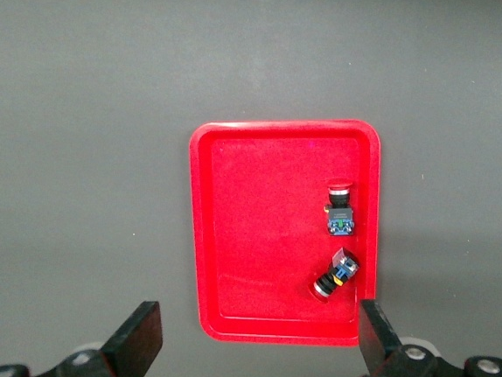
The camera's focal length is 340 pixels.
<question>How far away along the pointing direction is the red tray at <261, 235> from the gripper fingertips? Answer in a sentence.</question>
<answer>It's 13.9 inches.</answer>
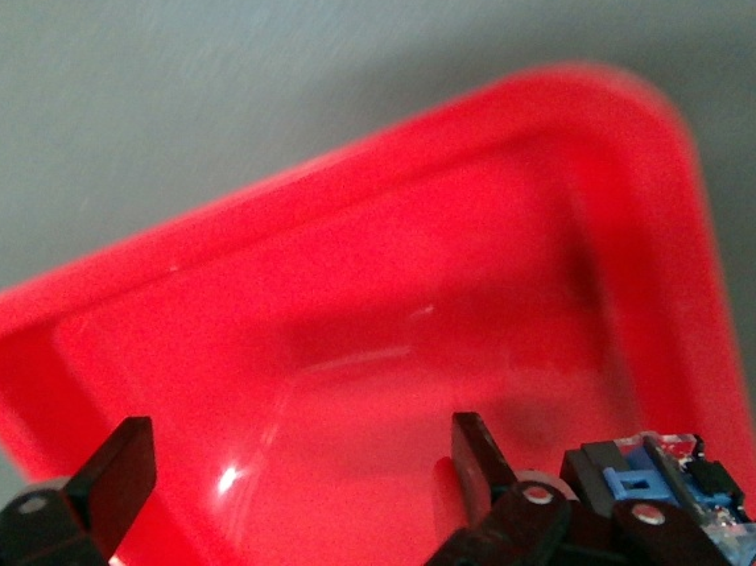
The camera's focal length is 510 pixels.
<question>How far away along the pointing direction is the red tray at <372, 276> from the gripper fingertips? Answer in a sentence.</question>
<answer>It's 1.0 inches.</answer>
